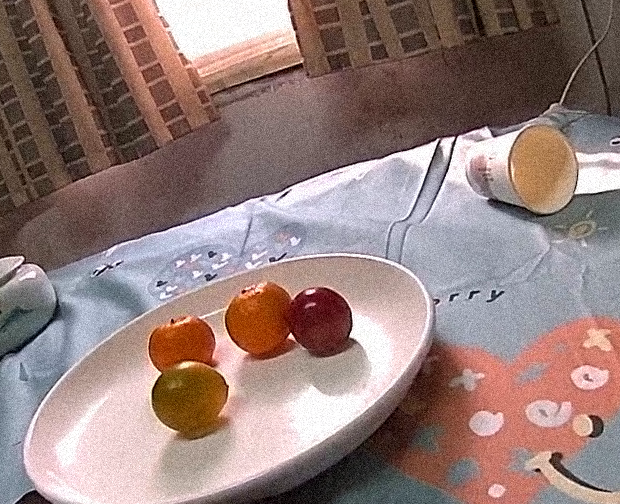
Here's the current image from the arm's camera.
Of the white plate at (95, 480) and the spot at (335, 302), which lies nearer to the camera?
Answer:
The white plate at (95, 480) is nearer the lens.
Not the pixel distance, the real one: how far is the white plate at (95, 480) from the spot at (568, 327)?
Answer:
It comes to 10.9 in.
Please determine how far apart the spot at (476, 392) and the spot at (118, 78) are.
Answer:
Looks like 38.9 in.
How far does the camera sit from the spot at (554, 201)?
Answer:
It's roughly 17.6 in from the lens.
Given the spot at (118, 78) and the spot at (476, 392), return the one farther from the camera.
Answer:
the spot at (118, 78)
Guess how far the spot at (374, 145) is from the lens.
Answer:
46.4 in, roughly.
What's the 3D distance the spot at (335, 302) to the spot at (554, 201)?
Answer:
It comes to 8.7 in.
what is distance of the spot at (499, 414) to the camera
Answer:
10.0 in from the camera.
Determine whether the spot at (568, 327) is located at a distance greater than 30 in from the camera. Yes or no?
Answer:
no
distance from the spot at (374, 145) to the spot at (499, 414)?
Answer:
Straight line: 38.1 in.
